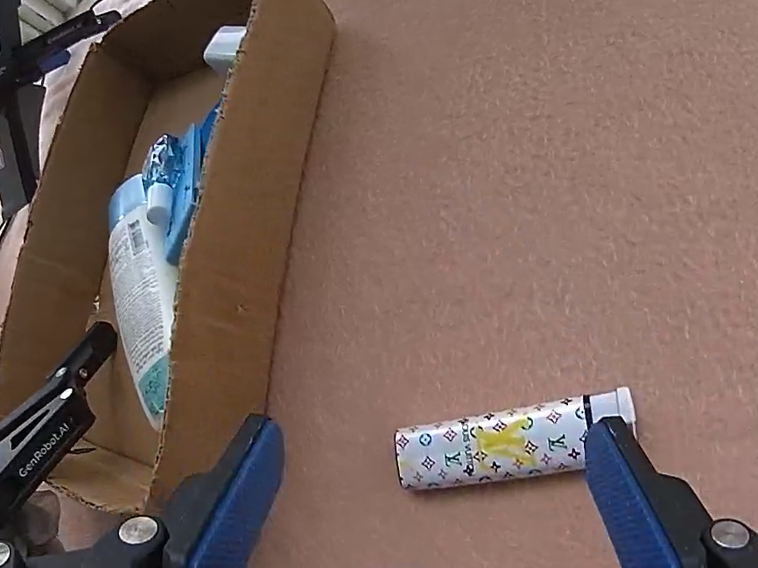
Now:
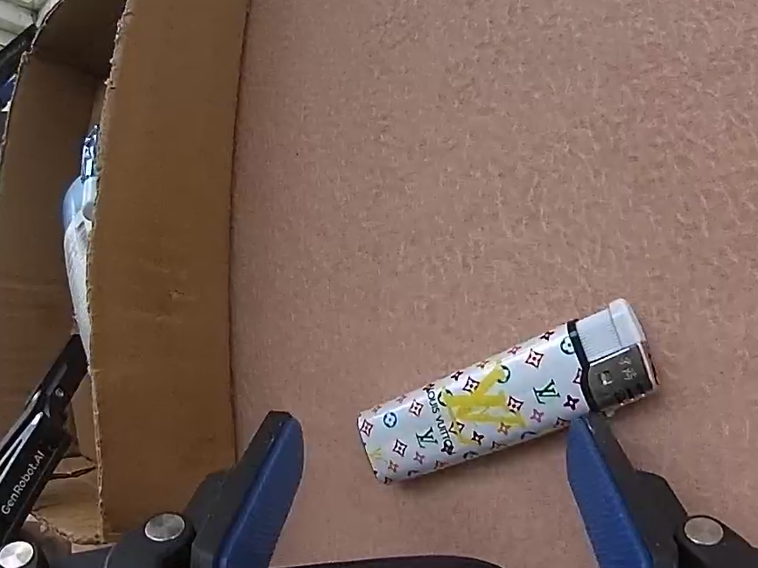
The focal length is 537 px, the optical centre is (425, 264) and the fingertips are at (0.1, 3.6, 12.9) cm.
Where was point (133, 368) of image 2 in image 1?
[199, 367]
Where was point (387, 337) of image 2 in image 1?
[424, 377]
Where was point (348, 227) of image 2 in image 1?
[401, 281]
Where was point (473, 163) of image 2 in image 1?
[516, 251]
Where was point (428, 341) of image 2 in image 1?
[460, 385]
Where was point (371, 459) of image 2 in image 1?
[400, 468]
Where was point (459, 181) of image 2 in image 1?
[503, 263]
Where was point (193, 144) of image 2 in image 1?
[272, 182]
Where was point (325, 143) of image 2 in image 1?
[389, 206]
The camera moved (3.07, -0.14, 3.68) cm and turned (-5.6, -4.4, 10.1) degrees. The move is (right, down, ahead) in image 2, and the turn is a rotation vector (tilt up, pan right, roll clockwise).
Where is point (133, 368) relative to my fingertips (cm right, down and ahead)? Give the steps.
Match in image 1: (199, 367)
Lens distortion: too large to triangulate
Depth: about 14.8 cm
Right of the camera: about -9.1 cm
Down from the camera: about 3.3 cm
From the fingertips = (right, down, depth) - fingertips = (-9.1, 3.3, 14.8) - (0.1, 3.6, 12.9) = (-9.2, -0.3, 1.9) cm
If I closed now, would that point be between the fingertips? no
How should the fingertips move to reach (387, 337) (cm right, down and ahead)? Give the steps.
Match in image 1: (424, 377)
Lens distortion: small
With the camera's turn undone = (424, 377) rotated by (5.6, 4.4, -10.1) degrees = (480, 319)
Parallax in x = 480 - 387 = 93 px
Pixels from centre = 480 - 425 = 55 px
Depth = (focal length * move right - pixels from centre * move ahead) / parallax = (537 * 3.07 - 55 * 3.68) / 93 = (1648.59 - 202.4) / 93 = 1446.19 / 93 = 15.6 cm
Right of the camera = (x - centre x) * depth / focal length = (387 - 425) * 15.6 / 537 = -1.1 cm
Down from the camera = (y - centre y) * depth / focal length = (337 - 264) * 15.6 / 537 = 2.1 cm
From the fingertips = (right, down, depth) - fingertips = (-1.1, 2.1, 15.6) - (0.1, 3.6, 12.9) = (-1.2, -1.5, 2.7) cm
If I closed now, would that point be between the fingertips? no
